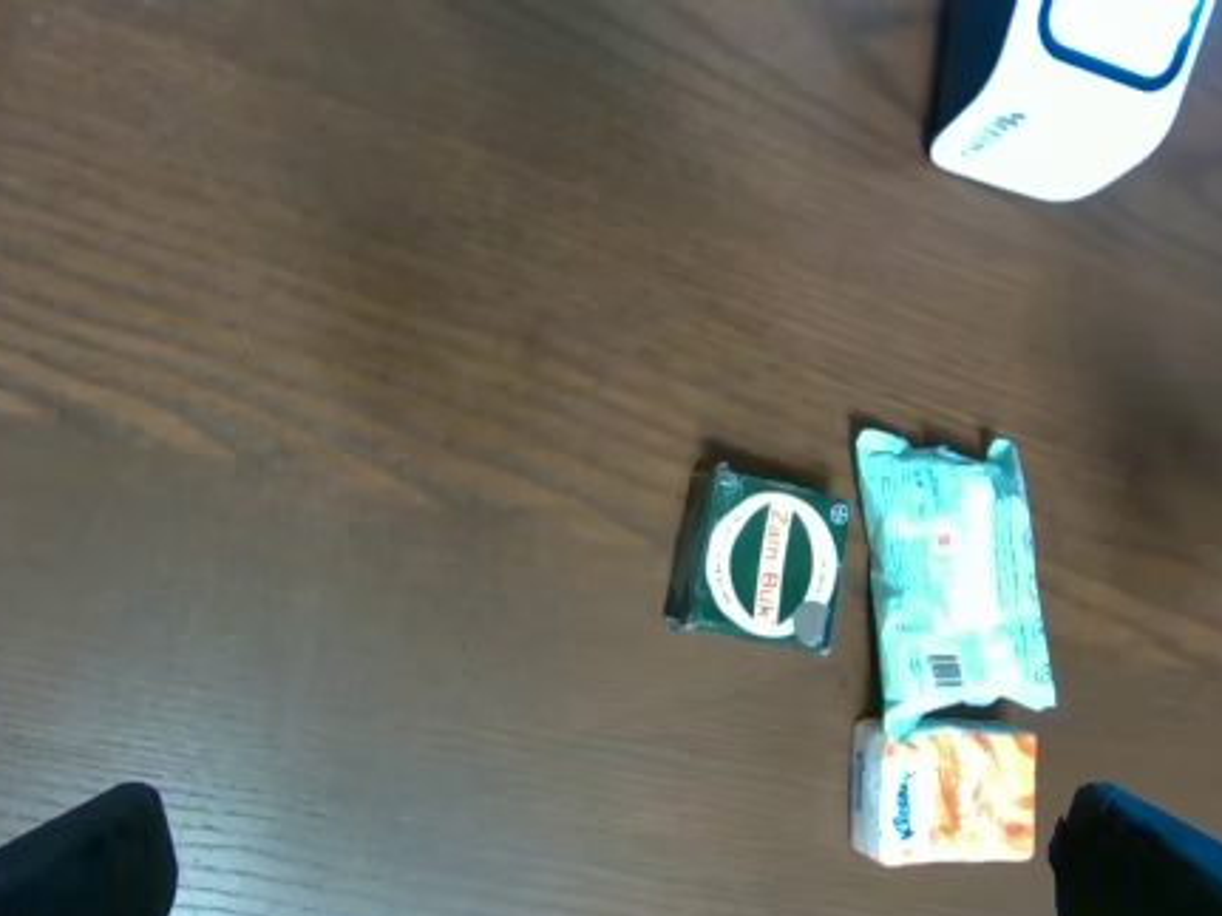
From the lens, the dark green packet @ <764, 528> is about 36 centimetres away.
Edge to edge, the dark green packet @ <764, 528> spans 7 centimetres.
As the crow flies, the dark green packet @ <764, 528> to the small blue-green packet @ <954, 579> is 8 centimetres.
